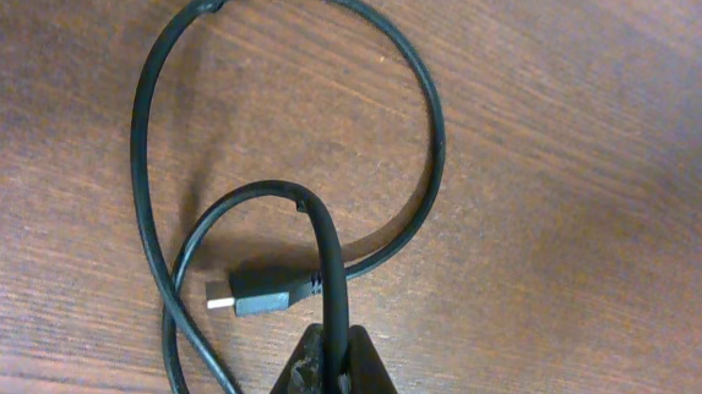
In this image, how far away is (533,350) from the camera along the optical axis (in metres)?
0.21

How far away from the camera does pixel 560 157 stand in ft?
0.72

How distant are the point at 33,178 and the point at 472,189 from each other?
0.19 meters

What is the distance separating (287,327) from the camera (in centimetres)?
17.2

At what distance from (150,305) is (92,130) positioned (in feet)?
0.24

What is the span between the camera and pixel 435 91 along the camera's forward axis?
19.5 centimetres

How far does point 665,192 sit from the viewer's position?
244mm

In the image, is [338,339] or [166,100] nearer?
[338,339]

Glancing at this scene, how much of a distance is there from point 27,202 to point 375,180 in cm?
13.9

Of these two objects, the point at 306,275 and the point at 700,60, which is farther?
the point at 700,60

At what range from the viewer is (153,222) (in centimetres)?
15.6

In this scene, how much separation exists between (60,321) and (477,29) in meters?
0.23

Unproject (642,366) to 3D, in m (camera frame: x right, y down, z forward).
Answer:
(0.172, 0.100, 0.233)

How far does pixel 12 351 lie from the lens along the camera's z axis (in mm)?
141

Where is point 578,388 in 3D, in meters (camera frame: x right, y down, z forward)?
(0.127, 0.107, 0.219)

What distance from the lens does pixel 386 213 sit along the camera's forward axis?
0.19 m

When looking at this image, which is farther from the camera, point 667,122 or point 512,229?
point 667,122

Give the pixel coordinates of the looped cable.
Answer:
(333, 273)
